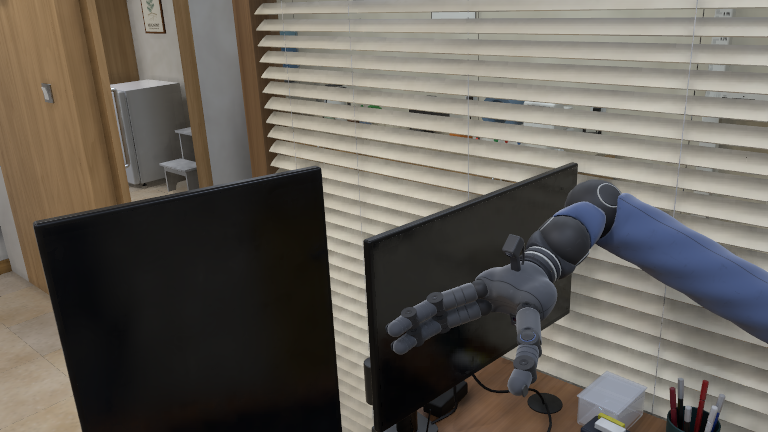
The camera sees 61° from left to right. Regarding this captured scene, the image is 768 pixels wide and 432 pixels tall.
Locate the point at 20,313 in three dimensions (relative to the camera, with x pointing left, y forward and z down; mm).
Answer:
(1962, 3507, 526)

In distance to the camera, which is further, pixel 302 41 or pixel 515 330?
pixel 302 41

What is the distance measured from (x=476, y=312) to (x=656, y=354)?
23.32 inches

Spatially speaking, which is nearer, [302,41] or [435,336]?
[435,336]

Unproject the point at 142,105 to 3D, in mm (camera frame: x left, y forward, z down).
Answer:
(2078, 5589, -951)

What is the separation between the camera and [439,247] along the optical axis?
101.4cm

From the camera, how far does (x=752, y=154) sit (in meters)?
1.088

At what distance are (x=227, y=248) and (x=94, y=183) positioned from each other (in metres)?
2.400

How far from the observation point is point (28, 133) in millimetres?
3224

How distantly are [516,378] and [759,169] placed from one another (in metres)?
0.634

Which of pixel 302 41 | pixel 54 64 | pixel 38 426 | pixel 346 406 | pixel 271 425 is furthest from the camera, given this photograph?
pixel 54 64

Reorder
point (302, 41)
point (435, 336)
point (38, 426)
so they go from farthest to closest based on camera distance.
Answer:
1. point (38, 426)
2. point (302, 41)
3. point (435, 336)

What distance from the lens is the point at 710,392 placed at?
4.018ft

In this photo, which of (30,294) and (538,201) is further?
(30,294)

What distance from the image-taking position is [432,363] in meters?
1.067

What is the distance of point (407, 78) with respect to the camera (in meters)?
1.540

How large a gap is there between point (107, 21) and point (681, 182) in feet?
19.483

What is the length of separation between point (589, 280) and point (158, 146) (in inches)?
200.62

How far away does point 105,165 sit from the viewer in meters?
2.912

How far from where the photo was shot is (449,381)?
1.110 metres

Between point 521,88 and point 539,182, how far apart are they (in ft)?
0.868

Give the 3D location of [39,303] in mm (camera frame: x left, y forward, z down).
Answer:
(1916, 3613, 487)

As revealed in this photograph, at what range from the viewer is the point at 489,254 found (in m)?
1.110
